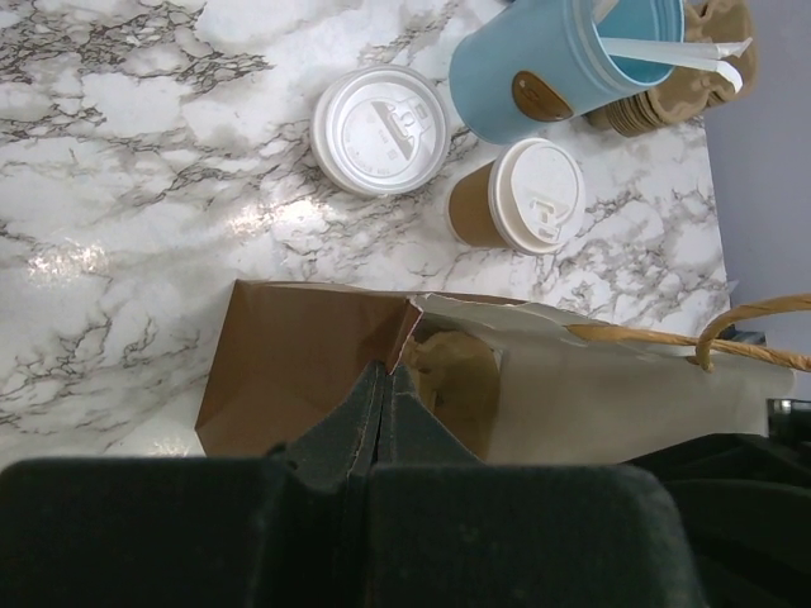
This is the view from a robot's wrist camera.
Give me the range from the camera to the tan paper cup seen at [522, 203]. Measure in inches. Return JSON.
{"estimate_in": 14.3}

How broad is the tan paper cup seen at [522, 203] in inches? Return JSON.
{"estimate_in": 4.2}

how far away is the blue mug from the camera in this shot
Measure in inches. Return JSON.
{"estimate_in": 14.4}

